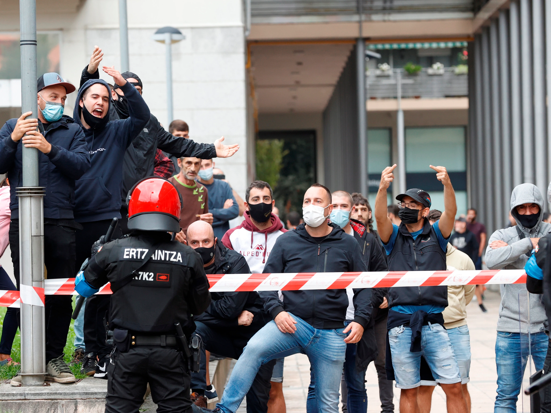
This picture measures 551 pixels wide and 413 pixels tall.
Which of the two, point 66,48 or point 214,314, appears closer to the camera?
point 214,314

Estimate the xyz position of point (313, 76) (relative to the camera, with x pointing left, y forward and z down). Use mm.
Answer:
(-1550, 58415, -5352)

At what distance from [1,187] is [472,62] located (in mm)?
28881

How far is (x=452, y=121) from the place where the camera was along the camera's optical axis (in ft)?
253

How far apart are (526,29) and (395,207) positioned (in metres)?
14.6

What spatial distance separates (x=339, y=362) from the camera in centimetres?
1039

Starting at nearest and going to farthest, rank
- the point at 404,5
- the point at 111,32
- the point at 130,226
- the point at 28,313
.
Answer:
the point at 130,226 → the point at 28,313 → the point at 111,32 → the point at 404,5

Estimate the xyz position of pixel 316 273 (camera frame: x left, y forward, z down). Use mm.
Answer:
(-303, 10408, 494)

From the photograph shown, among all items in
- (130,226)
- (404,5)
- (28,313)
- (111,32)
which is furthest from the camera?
(404,5)

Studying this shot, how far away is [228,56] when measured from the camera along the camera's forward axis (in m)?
32.3

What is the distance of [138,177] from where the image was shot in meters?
12.2

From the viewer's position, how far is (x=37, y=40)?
3213 cm

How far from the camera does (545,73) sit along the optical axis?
109 ft

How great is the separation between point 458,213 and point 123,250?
63914 millimetres

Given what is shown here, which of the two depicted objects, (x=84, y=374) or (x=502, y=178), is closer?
(x=84, y=374)

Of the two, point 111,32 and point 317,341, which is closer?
point 317,341

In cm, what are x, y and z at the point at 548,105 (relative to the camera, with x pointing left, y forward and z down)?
(-605, 3144, -225)

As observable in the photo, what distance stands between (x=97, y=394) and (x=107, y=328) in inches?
53.7

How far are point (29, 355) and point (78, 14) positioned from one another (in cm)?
2291

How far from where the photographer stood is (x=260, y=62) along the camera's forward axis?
5156cm

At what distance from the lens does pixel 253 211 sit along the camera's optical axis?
12452mm

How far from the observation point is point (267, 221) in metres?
12.7

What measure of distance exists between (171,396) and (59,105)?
3313 millimetres
